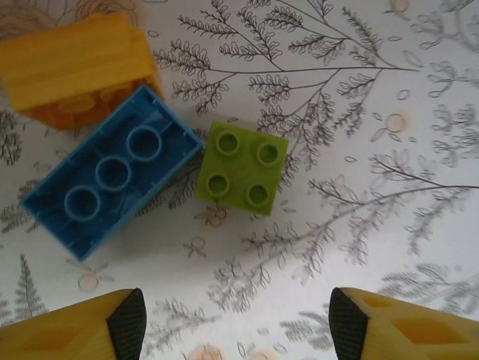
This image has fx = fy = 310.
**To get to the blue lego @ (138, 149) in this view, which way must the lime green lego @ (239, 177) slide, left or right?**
Left.

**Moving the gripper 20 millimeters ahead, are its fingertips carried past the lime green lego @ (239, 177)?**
Nope.

